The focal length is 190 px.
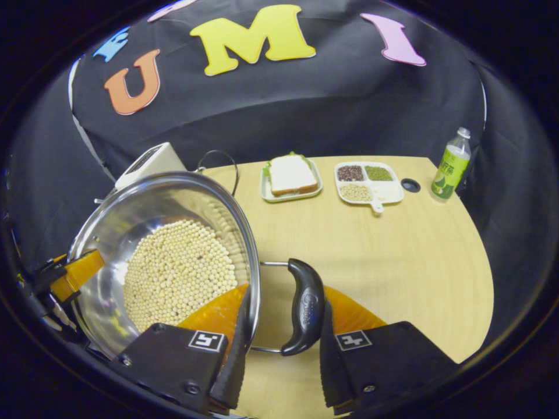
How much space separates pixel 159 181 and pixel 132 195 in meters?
0.05

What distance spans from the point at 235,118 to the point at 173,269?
23.01 inches

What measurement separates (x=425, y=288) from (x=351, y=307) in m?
0.27

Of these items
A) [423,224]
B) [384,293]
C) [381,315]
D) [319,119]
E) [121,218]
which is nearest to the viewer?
[121,218]

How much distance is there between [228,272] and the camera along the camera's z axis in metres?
0.17

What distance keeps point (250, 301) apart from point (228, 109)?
2.130ft

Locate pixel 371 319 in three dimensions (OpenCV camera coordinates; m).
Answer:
(0.050, 0.067, 0.075)

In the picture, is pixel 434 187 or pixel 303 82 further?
pixel 303 82

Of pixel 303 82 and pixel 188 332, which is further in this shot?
pixel 303 82

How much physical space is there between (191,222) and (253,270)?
0.14 metres

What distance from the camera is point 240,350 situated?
0.193ft

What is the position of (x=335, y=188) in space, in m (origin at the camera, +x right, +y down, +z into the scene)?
(0.138, -0.059, 0.449)

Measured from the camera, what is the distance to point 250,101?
0.52m

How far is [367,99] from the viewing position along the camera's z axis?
470 mm

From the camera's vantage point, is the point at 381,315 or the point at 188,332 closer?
the point at 188,332

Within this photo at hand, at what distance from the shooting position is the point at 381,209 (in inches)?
13.89

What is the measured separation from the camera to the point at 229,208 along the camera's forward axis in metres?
0.15

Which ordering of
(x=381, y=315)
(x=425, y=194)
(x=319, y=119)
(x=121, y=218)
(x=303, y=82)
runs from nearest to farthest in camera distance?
(x=121, y=218) < (x=381, y=315) < (x=425, y=194) < (x=303, y=82) < (x=319, y=119)

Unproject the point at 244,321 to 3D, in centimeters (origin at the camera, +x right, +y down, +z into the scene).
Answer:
(-1.9, 6.9, 8.4)

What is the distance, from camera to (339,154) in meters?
0.66

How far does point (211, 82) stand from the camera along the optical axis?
0.45 m

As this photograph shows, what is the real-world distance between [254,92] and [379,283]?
671mm

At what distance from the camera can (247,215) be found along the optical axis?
0.44 meters
